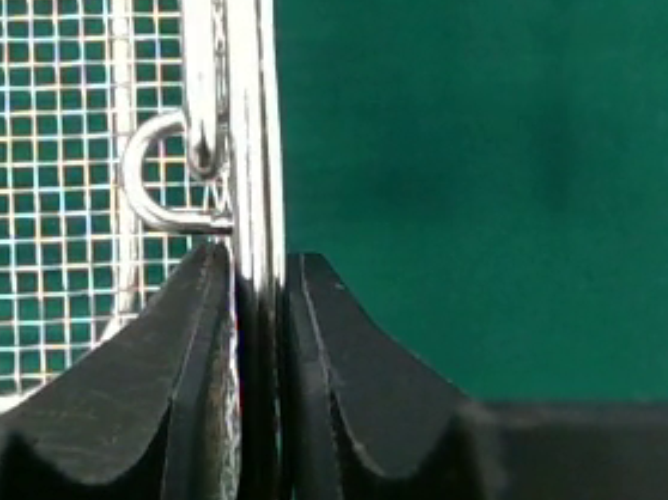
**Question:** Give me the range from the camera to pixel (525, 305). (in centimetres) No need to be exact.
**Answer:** 23

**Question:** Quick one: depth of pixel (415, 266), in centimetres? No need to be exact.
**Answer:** 23

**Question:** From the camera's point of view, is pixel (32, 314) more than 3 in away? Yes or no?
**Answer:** yes

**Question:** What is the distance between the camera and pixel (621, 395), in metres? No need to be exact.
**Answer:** 0.24

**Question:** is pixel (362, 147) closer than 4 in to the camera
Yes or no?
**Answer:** no

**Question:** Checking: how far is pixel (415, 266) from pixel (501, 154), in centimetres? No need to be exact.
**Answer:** 3

